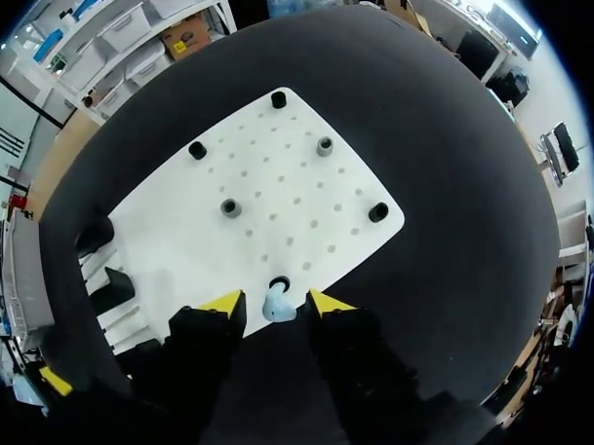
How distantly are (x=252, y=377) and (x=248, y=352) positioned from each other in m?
0.023

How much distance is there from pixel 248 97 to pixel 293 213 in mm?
125

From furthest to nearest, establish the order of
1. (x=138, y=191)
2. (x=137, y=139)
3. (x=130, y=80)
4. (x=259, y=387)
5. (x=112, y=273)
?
(x=130, y=80)
(x=137, y=139)
(x=138, y=191)
(x=259, y=387)
(x=112, y=273)

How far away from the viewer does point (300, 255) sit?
135 millimetres

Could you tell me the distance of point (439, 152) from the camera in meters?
0.153

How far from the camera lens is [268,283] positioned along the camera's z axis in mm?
132

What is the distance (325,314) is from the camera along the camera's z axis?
0.093 m

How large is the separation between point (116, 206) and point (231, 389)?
20.7cm

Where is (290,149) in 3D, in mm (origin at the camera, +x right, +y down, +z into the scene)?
(-5, -55, 149)

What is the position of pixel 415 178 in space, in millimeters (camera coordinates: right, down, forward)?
(100, -36, 149)

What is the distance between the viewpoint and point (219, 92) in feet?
0.564

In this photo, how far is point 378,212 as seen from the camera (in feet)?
0.433

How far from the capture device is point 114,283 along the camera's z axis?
0.098 metres

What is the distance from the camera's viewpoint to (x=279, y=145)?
150 mm

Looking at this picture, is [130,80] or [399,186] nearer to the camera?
[399,186]

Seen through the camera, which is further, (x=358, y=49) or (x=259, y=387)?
(x=358, y=49)

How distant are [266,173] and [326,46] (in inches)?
7.73
